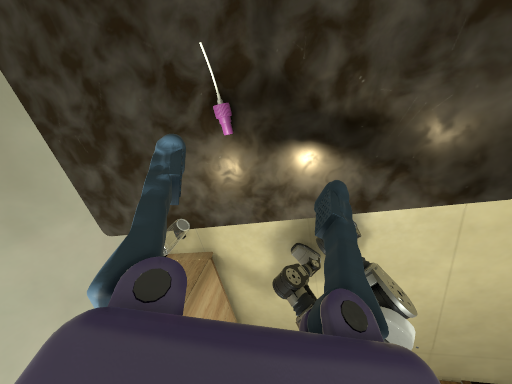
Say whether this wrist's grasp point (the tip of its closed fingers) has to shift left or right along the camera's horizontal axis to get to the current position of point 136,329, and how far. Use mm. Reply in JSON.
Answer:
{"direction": "left", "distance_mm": 23}

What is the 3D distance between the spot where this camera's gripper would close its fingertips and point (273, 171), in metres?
0.149

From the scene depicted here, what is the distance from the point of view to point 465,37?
18.7 centimetres

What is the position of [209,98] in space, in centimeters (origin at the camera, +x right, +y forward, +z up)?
(-6.5, 25.4, 13.0)

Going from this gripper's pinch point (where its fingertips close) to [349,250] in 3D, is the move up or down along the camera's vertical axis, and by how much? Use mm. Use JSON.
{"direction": "down", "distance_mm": 41}

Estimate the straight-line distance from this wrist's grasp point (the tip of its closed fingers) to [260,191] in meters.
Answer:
0.163

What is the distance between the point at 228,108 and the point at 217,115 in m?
0.017

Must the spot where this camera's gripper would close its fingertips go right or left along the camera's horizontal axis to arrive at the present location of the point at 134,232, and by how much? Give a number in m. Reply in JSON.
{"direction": "left", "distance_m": 0.043}

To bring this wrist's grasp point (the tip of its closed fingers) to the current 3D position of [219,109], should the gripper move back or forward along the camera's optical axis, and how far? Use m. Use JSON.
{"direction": "forward", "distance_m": 0.102}

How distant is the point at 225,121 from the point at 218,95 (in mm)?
33

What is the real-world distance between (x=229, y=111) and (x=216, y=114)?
0.058 feet

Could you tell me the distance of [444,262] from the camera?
1.106 meters

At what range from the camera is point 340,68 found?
0.215 metres

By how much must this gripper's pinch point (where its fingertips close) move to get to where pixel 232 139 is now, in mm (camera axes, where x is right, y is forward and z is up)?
(-36, 136, 65)

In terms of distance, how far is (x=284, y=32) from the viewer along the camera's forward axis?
0.692ft

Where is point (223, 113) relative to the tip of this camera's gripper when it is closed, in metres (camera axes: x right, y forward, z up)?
(-0.043, 0.103, 0.089)

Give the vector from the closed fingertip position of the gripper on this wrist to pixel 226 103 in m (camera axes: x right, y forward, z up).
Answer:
(-0.039, 0.103, 0.102)

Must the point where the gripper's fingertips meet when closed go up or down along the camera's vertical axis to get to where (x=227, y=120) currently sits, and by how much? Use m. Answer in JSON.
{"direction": "up", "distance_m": 0.083}

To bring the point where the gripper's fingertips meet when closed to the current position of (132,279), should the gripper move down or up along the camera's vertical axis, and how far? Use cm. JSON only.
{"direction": "down", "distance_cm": 3.7}

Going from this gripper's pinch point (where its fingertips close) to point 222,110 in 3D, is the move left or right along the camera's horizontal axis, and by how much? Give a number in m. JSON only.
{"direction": "left", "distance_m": 0.044}
